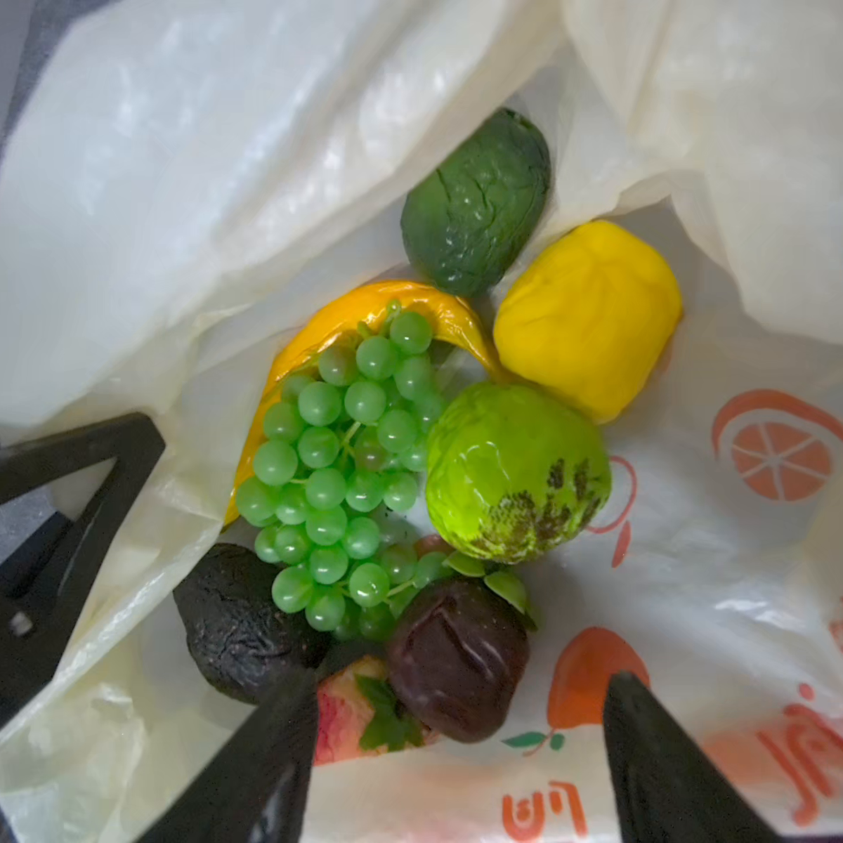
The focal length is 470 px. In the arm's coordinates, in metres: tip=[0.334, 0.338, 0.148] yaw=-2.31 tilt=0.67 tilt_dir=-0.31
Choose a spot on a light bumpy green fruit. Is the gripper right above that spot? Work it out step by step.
Light bumpy green fruit: at (511, 468)
Going straight down, the gripper lands at: (544, 580)
Gap right in the image ≈ -0.002 m
Gap up in the image ≈ 0.044 m
Image right, in the arm's axes = (cos(yaw), sin(yaw)) = (cos(-2.31), sin(-2.31)) = (-0.674, -0.739)
Image up, in the arm's axes = (-sin(yaw), cos(yaw)) = (0.739, -0.674)
Move = gap right · image right + gap up · image up = -0.002 · (-0.674, -0.739) + 0.044 · (0.739, -0.674) = (0.034, -0.028) m
Goal = tip + move = (0.334, 0.338) + (0.034, -0.028) = (0.368, 0.310) m
Distance to move = √(0.034² + (-0.028)²) = 0.044 m
Lined up (within 0.02 m)? 0.044 ≥ 0.02, so no
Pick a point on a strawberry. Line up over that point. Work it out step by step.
Strawberry: at (356, 715)
Going straight down, the gripper lands at: (544, 580)
Gap right in the image ≈ -0.070 m
Gap up in the image ≈ -0.045 m
Image right, in the arm's axes = (cos(yaw), sin(yaw)) = (cos(-2.31), sin(-2.31)) = (-0.674, -0.739)
Image up, in the arm's axes = (-sin(yaw), cos(yaw)) = (0.739, -0.674)
Move = gap right · image right + gap up · image up = -0.070 · (-0.674, -0.739) + (-0.045) · (0.739, -0.674) = (0.014, 0.082) m
Goal = tip + move = (0.334, 0.338) + (0.014, 0.082) = (0.348, 0.420) m
Distance to move = √(0.014² + 0.082²) = 0.083 m
Lined up to begin with (within 0.02 m)? 0.083 ≥ 0.02, so no
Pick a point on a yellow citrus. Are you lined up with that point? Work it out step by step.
Yellow citrus: at (590, 313)
Going straight down, the gripper lands at: (544, 580)
Gap right in the image ≈ 0.026 m
Gap up in the image ≈ 0.098 m
Image right, in the arm's axes = (cos(yaw), sin(yaw)) = (cos(-2.31), sin(-2.31)) = (-0.674, -0.739)
Image up, in the arm's axes = (-sin(yaw), cos(yaw)) = (0.739, -0.674)
Move = gap right · image right + gap up · image up = 0.026 · (-0.674, -0.739) + 0.098 · (0.739, -0.674) = (0.055, -0.085) m
Goal = tip + move = (0.334, 0.338) + (0.055, -0.085) = (0.389, 0.253) m
Distance to move = √(0.055² + (-0.085)²) = 0.101 m
Lined up (within 0.02 m)? 0.101 ≥ 0.02, so no
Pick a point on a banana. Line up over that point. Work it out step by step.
Banana: at (328, 322)
Going straight down, the gripper lands at: (544, 580)
Gap right in the image ≈ -0.093 m
Gap up in the image ≈ 0.110 m
Image right, in the arm's axes = (cos(yaw), sin(yaw)) = (cos(-2.31), sin(-2.31)) = (-0.674, -0.739)
Image up, in the arm's axes = (-sin(yaw), cos(yaw)) = (0.739, -0.674)
Move = gap right · image right + gap up · image up = -0.093 · (-0.674, -0.739) + 0.110 · (0.739, -0.674) = (0.144, -0.005) m
Goal = tip + move = (0.334, 0.338) + (0.144, -0.005) = (0.478, 0.333) m
Distance to move = √(0.144² + (-0.005)²) = 0.144 m
Lined up to begin with (within 0.02 m)? 0.144 ≥ 0.02, so no
